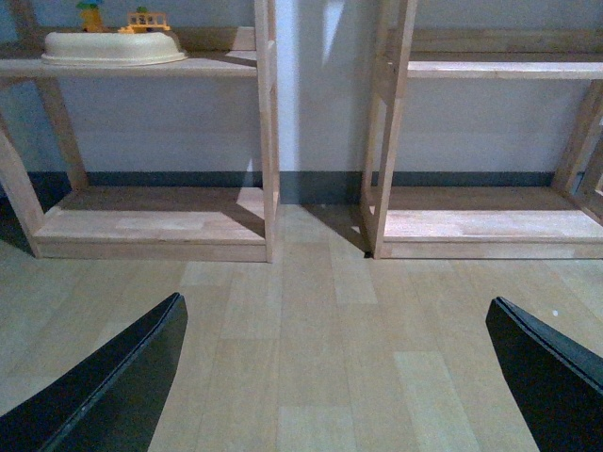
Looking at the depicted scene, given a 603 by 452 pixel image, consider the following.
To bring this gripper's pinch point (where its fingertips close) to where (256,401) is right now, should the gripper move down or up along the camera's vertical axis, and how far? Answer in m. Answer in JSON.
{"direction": "down", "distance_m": 0.266}

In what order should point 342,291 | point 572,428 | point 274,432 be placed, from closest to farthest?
1. point 572,428
2. point 274,432
3. point 342,291

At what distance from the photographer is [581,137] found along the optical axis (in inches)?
42.59

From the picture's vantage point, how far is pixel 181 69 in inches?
28.53

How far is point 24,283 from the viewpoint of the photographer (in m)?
0.872

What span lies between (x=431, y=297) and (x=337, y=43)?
675 mm

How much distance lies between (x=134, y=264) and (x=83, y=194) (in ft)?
1.130

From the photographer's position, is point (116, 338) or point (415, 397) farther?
point (415, 397)

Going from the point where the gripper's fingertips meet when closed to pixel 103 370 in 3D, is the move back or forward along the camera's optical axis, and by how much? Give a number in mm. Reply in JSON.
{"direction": "back", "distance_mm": 32}

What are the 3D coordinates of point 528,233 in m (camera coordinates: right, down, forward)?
(0.598, 0.004, 0.983)

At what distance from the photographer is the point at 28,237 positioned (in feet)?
3.042

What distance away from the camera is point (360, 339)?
752 millimetres

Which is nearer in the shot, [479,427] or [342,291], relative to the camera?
[479,427]

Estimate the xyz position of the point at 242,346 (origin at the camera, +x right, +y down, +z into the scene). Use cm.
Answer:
(-11.5, 22.5, 73.6)

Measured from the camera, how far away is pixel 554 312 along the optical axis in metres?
0.821

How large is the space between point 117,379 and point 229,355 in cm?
68.8

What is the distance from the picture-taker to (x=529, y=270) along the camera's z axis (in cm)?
94.9

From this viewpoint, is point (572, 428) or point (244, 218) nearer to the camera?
point (572, 428)

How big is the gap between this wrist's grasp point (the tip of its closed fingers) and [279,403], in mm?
593

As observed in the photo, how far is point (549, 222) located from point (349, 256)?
1.871 feet

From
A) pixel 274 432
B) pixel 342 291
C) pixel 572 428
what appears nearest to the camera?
pixel 572 428

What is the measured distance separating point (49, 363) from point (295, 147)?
0.795 meters

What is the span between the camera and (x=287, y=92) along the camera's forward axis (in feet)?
3.385

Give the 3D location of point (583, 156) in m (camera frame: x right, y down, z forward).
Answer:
(0.838, -0.221, 1.104)

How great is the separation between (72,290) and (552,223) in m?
1.240

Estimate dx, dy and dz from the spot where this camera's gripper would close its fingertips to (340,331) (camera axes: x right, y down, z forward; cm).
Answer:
(7.2, 18.4, 66.8)

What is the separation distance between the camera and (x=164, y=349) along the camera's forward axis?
86 mm
